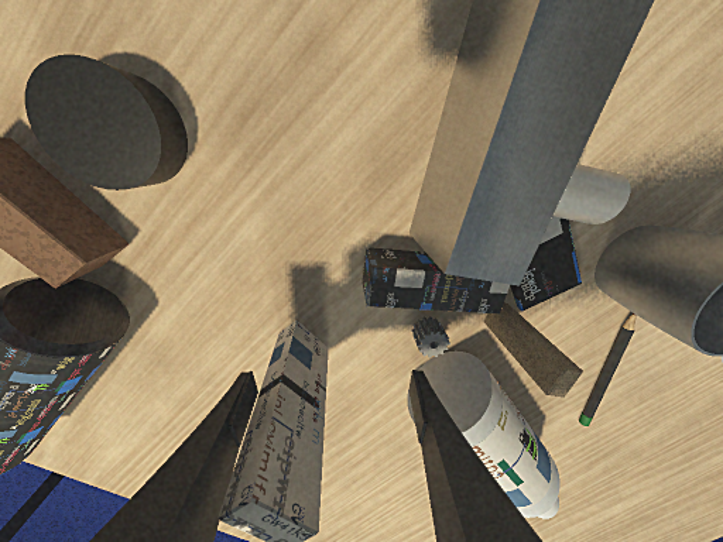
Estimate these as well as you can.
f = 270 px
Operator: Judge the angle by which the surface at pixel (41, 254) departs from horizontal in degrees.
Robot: ~0°
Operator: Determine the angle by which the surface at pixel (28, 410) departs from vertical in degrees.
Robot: ~50°
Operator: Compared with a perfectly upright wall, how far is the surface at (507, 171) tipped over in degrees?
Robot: ~90°
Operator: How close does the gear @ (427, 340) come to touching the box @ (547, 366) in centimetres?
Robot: ~3.1 centimetres
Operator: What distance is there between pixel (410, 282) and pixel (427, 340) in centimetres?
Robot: ~5.6 centimetres
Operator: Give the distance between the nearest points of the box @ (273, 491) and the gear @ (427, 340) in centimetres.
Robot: ~6.2 centimetres
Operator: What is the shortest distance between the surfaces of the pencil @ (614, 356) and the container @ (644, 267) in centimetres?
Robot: ~1.3 centimetres
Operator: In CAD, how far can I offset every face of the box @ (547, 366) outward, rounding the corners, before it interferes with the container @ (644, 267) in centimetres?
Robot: ~5.9 centimetres
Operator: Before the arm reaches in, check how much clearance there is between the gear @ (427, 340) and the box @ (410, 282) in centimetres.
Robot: ~2.4 centimetres
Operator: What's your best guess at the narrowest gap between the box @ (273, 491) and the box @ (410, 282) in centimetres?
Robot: ~5.2 centimetres
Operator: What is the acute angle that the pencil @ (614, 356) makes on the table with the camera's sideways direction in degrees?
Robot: ~90°
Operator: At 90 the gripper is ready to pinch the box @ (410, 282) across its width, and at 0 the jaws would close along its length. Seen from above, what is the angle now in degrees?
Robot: ~5°
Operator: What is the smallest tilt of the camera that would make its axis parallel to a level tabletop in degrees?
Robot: ~66°
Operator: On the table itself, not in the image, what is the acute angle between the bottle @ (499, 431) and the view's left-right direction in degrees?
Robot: ~53°
